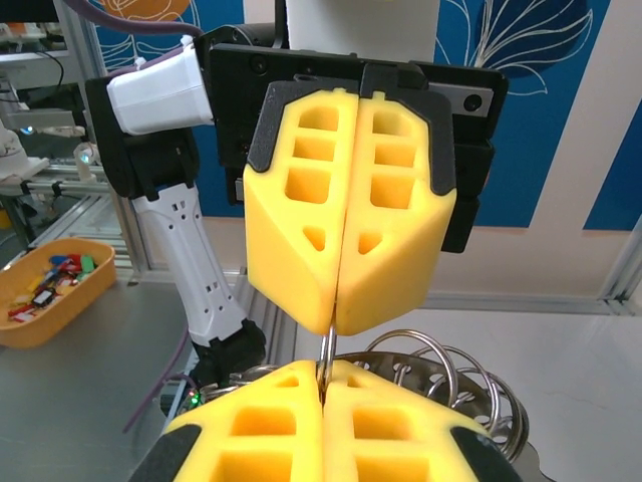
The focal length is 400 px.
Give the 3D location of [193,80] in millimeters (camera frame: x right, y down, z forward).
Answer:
(-93, -118, 290)

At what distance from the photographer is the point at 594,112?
0.65 m

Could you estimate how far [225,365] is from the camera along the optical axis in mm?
483

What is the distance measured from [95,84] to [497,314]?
0.73m

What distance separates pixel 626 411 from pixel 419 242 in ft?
2.35

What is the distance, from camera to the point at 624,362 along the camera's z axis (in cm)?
66.7

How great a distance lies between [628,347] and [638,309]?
16.8 centimetres

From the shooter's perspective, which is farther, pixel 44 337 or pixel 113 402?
pixel 44 337

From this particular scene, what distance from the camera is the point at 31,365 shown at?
2.045 ft

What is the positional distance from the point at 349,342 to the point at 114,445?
376 mm

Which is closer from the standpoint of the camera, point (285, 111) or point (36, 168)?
point (285, 111)

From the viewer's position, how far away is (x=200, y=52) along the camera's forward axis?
0.891 feet

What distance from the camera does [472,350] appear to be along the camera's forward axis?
2.226ft

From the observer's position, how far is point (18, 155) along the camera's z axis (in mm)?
1113

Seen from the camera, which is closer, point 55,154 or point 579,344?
point 579,344

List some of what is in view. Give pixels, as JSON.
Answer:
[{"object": "keyring", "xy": [441, 377]}]

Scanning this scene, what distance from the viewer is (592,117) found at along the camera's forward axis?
25.74 inches

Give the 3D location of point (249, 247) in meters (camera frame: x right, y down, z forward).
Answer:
(-0.017, 0.002, 0.097)
